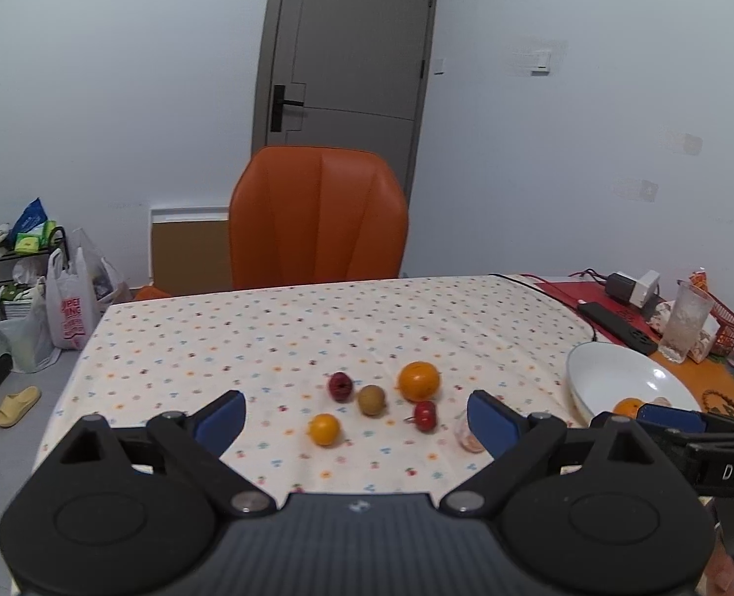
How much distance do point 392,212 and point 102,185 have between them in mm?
1463

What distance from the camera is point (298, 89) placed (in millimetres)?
1565

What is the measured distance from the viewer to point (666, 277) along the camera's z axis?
2.463ft

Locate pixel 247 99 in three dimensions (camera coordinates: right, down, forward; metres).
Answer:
(-0.568, -0.961, 1.508)

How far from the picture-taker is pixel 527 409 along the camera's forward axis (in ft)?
1.128

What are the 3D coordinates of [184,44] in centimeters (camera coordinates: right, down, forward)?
(-84.2, -119.6, 124.6)

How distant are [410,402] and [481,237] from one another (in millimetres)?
1316

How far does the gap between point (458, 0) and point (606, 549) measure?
6.876ft

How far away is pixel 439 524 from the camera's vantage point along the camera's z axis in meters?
0.053

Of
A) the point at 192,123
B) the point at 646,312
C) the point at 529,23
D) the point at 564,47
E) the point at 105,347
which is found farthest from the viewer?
the point at 192,123

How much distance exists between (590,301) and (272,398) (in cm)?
62.8

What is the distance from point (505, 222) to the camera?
1364 mm

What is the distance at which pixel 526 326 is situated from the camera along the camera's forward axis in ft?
1.657

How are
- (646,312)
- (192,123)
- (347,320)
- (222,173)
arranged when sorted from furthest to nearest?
(222,173), (192,123), (646,312), (347,320)

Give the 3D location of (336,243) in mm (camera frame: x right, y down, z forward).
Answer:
(-85, -154, 1033)

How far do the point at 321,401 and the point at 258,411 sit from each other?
59mm

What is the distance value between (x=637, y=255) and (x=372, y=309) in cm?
85.9

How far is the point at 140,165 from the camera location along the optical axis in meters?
1.438

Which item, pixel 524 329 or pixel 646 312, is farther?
pixel 646 312

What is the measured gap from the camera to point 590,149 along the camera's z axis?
3.100 feet

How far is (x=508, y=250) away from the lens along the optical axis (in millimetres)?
1371

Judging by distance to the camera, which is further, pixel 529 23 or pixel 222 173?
pixel 222 173

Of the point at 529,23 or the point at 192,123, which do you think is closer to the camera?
the point at 529,23
